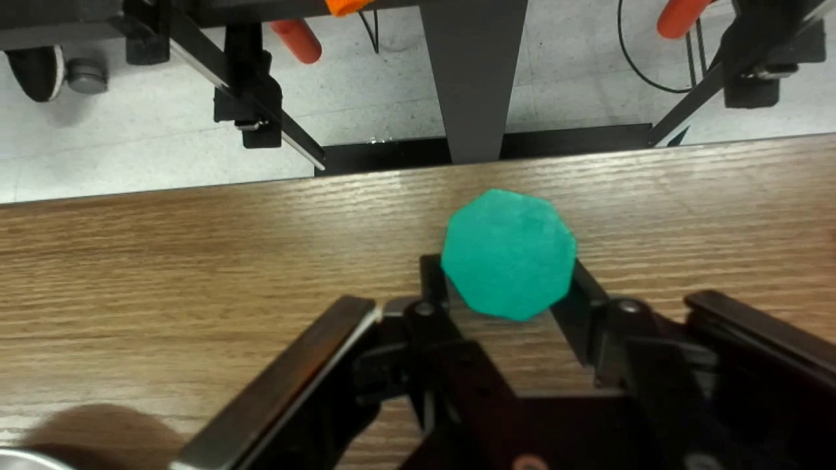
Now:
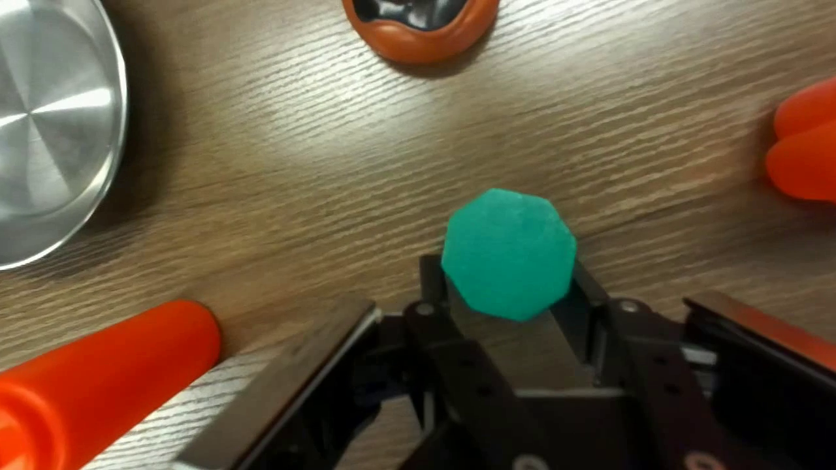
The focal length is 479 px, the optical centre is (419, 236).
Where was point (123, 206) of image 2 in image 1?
out of view
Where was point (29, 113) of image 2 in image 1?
out of view
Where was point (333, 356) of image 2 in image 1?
on the gripper
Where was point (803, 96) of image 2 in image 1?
out of view
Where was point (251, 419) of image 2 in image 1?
on the gripper
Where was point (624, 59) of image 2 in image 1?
out of view
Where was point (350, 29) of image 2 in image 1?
out of view
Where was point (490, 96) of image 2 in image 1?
out of view
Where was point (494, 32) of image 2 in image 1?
out of view
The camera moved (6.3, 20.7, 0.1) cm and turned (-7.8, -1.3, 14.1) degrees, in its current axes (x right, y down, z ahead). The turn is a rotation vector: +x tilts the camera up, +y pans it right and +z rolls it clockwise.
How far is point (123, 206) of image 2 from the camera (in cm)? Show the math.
Same point in image 1: out of view, so can't triangulate
Estimated depth ≈ 21.4 cm
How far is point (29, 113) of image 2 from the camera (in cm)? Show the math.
Same point in image 1: out of view, so can't triangulate
Estimated depth ≈ 21.7 cm
